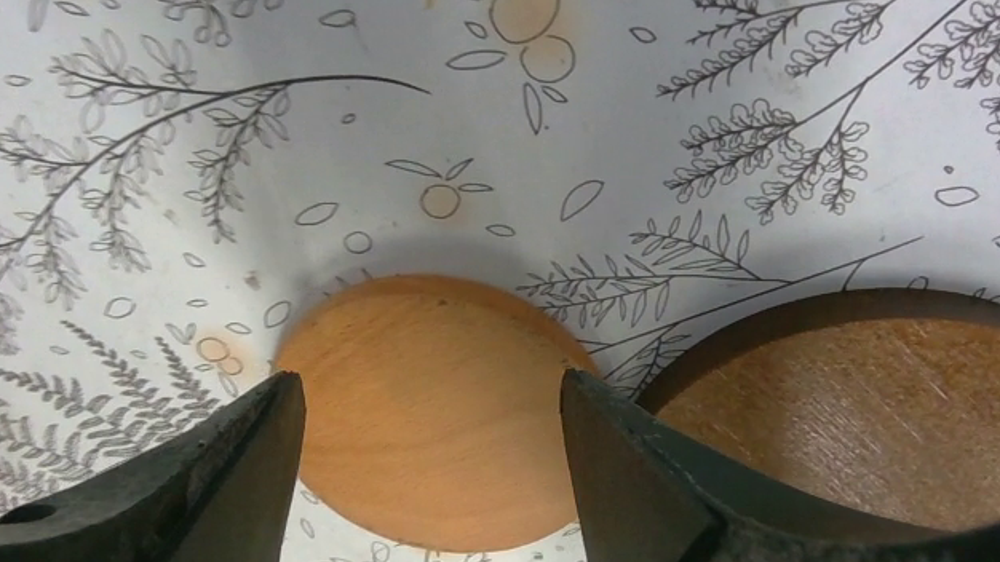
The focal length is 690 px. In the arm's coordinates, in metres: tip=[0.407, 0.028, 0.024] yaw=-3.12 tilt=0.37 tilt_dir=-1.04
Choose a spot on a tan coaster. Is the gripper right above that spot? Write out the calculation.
Tan coaster: pixel (430, 361)
Going straight down, the gripper lands at: (442, 347)
Gap right in the picture ~ -0.002 m
Gap up in the picture ~ -0.005 m
Picture right, in the arm's axes = (cos(yaw), sin(yaw)) = (cos(-3.12), sin(-3.12)) = (-1.000, -0.022)
Picture up, in the arm's axes = (-sin(yaw), cos(yaw)) = (0.022, -1.000)
Move = gap right * picture right + gap up * picture up = -0.002 * (-1.000, -0.022) + (-0.005) * (0.022, -1.000) = (0.002, 0.005) m
Goal = tip + move = (0.407, 0.028) + (0.002, 0.005) = (0.409, 0.033) m
Distance to move = sqrt(0.002**2 + 0.005**2) = 0.005 m
Lined up (within 0.02 m)? 0.005 < 0.02, so yes
